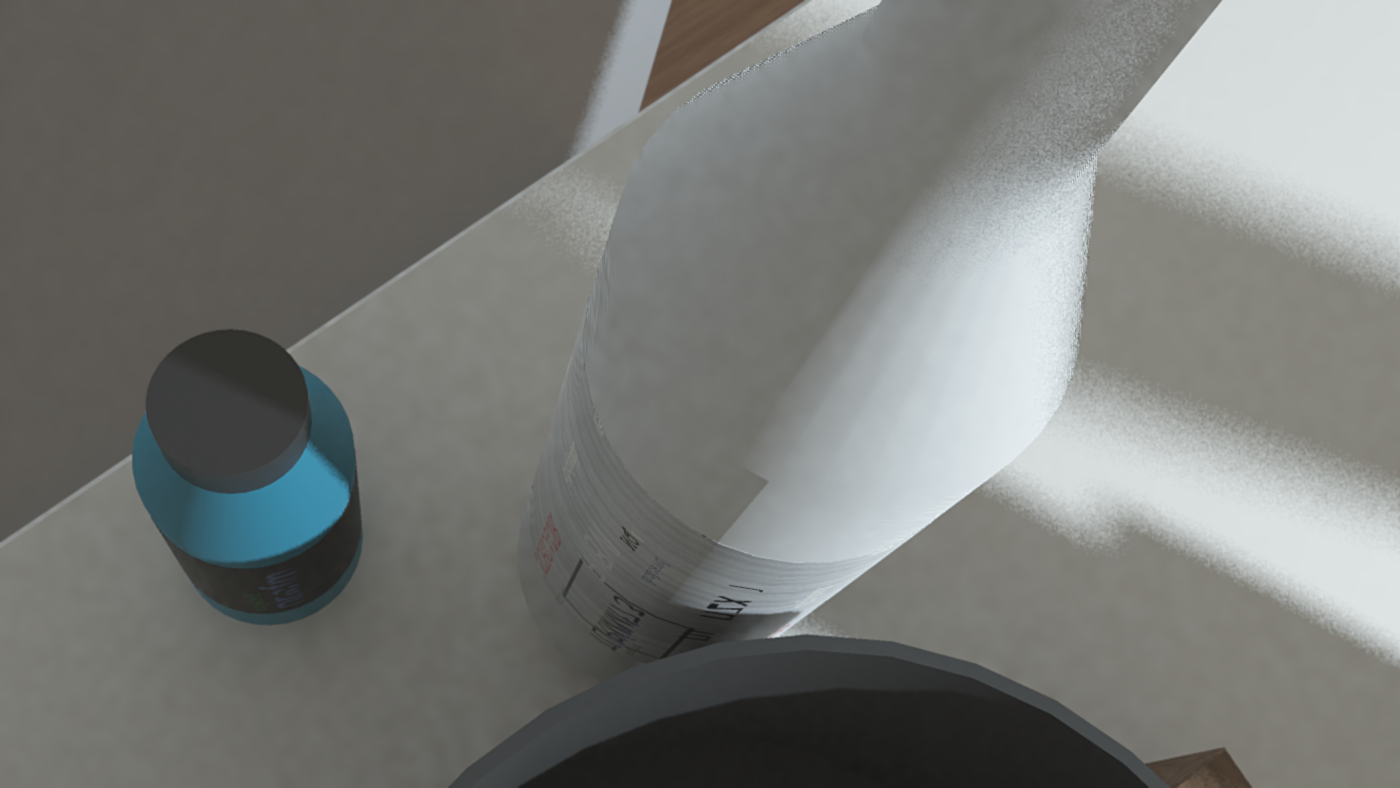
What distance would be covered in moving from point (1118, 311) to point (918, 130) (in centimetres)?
30.8

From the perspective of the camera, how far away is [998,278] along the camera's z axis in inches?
6.88

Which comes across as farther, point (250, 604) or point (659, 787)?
point (659, 787)

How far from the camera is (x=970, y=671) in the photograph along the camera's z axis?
0.274 metres

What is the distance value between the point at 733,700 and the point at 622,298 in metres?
0.141

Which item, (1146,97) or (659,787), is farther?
(1146,97)

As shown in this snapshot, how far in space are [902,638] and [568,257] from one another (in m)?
0.147

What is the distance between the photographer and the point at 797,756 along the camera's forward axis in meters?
0.373

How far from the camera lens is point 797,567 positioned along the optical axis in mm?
241

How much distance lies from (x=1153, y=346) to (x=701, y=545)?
0.253 metres

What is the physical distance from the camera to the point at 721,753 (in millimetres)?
369

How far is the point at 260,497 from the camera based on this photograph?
0.283 meters

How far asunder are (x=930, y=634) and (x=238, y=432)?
8.22 inches

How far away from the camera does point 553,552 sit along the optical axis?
12.48 inches

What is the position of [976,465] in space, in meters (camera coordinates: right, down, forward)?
(0.041, 0.010, 0.205)

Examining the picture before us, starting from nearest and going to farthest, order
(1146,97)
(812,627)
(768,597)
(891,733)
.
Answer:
(768,597) → (891,733) → (812,627) → (1146,97)

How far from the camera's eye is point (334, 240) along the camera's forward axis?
997 mm

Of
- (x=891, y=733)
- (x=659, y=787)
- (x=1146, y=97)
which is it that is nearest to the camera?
(x=891, y=733)

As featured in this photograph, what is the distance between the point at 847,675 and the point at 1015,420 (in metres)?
0.104

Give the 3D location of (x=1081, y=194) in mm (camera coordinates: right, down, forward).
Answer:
(47, -25, 174)

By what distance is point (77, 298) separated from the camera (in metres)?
0.810

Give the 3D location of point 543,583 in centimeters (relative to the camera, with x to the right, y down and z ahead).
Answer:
(-3.8, 4.6, 34.3)
